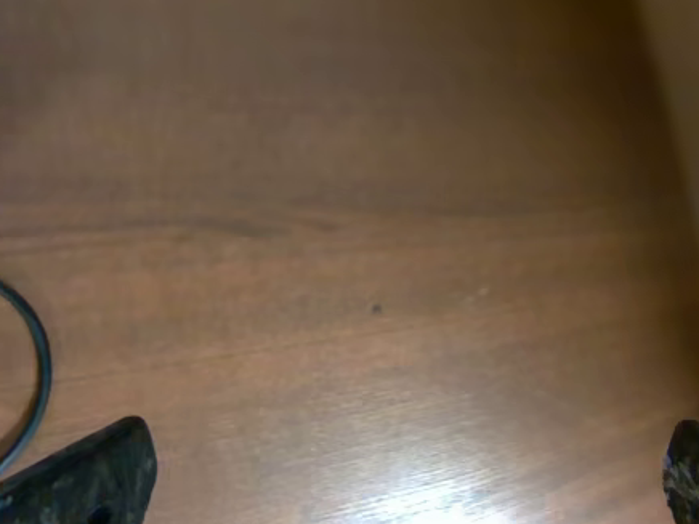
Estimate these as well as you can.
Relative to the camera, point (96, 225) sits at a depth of 315 mm.
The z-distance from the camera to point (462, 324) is 375 mm.
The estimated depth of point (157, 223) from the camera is 325 mm.
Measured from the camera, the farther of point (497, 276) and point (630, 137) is point (630, 137).
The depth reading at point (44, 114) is 318 mm.
